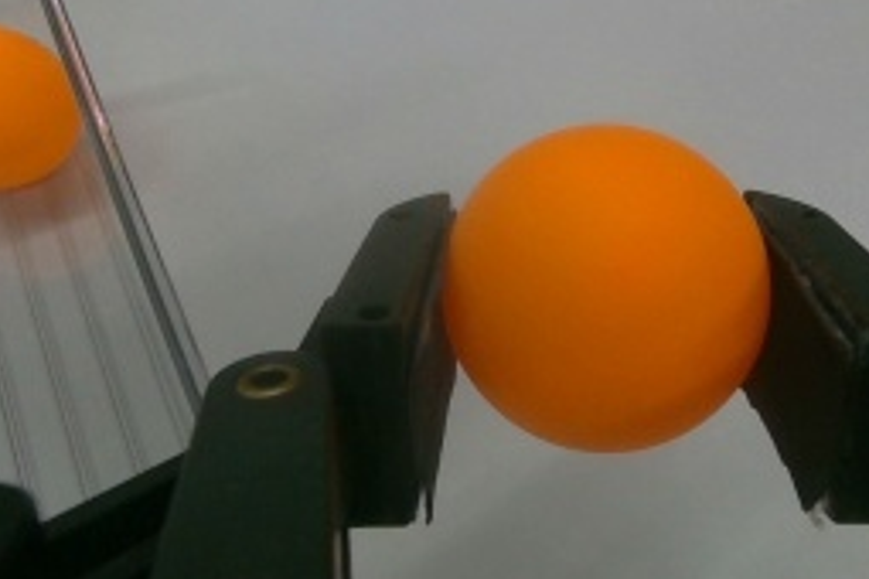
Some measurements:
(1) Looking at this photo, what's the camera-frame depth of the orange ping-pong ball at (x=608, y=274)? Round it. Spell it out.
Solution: Three inches
